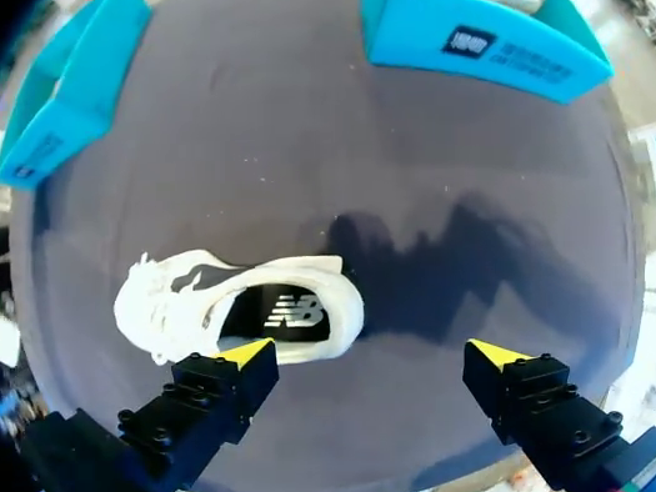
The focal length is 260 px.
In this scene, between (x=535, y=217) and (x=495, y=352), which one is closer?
(x=495, y=352)

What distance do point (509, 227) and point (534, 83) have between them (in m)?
0.239

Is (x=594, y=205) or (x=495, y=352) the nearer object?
(x=495, y=352)

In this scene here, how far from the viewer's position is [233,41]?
0.901 feet

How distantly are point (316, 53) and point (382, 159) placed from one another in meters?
0.173

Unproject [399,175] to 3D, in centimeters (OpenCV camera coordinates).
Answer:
(7.7, -7.9, 27.6)

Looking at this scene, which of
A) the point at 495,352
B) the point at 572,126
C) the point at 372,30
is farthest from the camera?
the point at 572,126

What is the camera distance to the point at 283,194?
277mm

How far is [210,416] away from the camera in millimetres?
61

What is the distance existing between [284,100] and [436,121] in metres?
0.185

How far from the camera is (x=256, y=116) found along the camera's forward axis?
27.6cm

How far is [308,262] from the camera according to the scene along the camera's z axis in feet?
0.881

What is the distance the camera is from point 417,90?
0.899ft

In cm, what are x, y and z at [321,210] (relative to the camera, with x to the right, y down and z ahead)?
(-0.7, -3.7, 27.7)

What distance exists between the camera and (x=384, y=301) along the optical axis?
0.277 m

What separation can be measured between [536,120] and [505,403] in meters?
0.418

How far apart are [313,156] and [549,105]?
1.311 feet

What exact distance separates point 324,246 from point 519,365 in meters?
0.227

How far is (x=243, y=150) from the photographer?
0.277m

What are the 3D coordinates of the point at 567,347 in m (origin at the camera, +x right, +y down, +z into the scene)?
(0.388, 0.174, 0.275)

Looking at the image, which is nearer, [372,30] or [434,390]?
[372,30]

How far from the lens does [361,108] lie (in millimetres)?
275

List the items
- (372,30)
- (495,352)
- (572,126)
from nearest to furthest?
(495,352) → (372,30) → (572,126)
